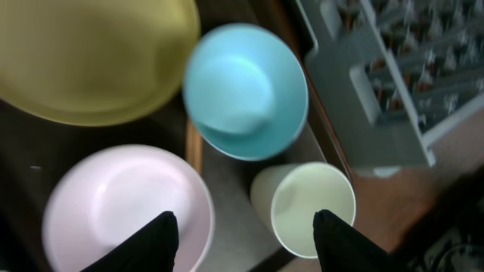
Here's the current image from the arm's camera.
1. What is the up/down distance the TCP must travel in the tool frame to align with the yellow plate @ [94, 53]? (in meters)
0.042 up
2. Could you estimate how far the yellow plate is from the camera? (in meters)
0.228
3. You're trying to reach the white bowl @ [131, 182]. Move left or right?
left
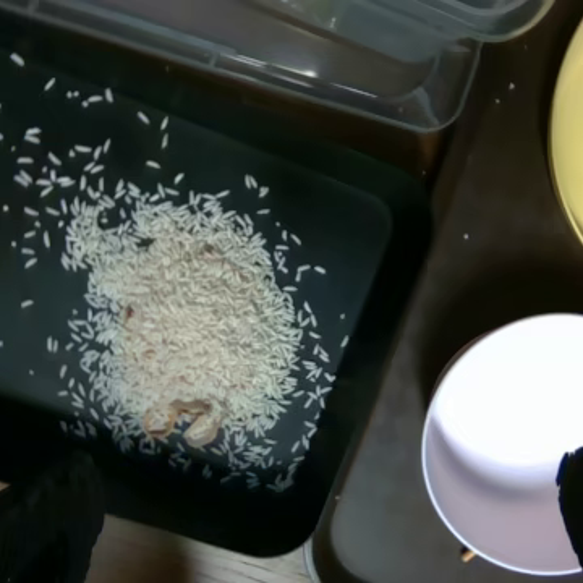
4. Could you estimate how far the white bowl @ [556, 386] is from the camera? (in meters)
0.278
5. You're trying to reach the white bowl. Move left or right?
right
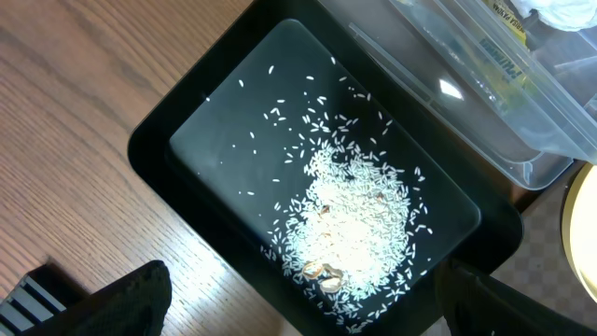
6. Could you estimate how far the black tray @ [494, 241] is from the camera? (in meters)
0.249
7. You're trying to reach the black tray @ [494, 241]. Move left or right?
right
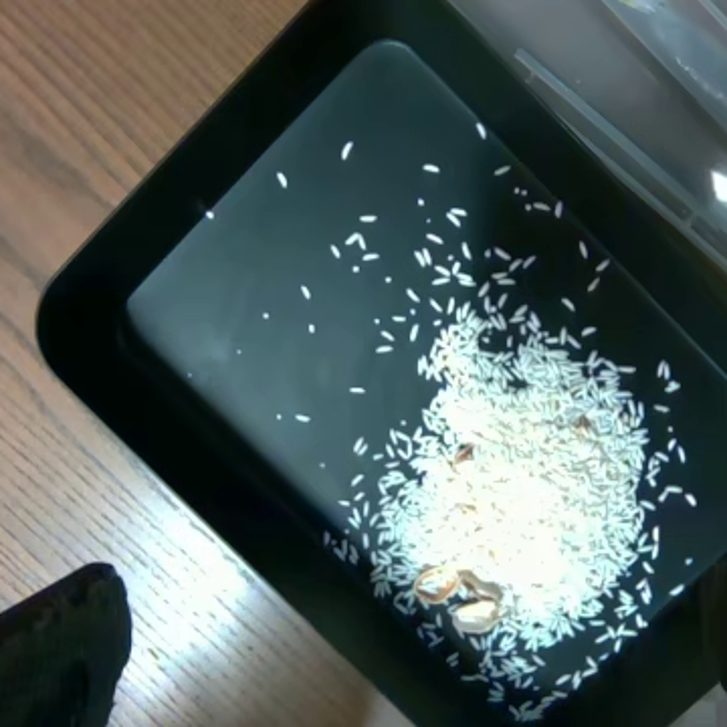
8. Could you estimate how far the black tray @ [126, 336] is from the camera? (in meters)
0.271
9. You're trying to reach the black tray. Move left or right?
left
